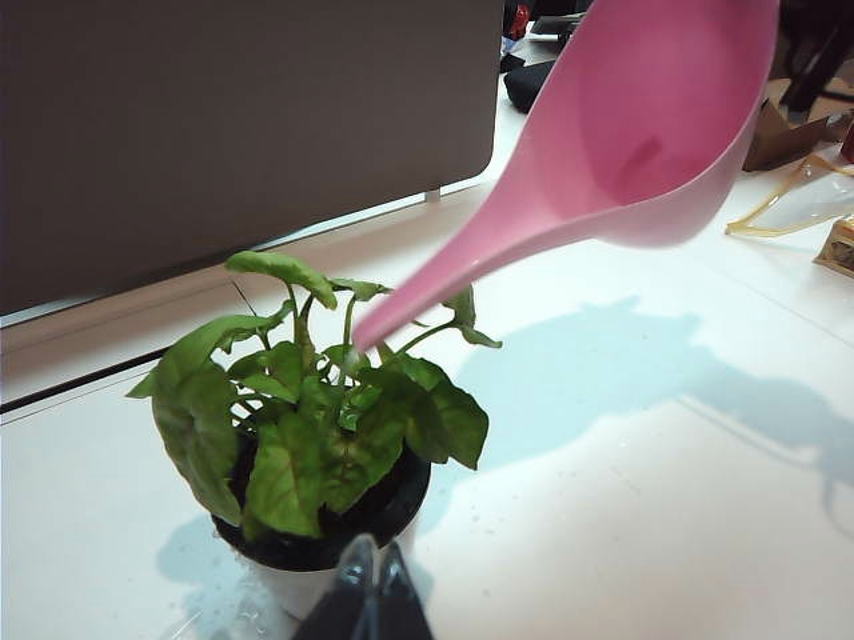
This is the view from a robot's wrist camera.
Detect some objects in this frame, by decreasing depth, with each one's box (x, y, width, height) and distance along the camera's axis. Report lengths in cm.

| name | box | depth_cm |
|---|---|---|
| brown cardboard box | [743, 79, 108, 92] | 95.6 |
| clear plastic bag | [726, 155, 128, 82] | 93.3 |
| dark gray divider panel | [0, 0, 502, 313] | 63.4 |
| green potted plant | [128, 252, 372, 365] | 28.2 |

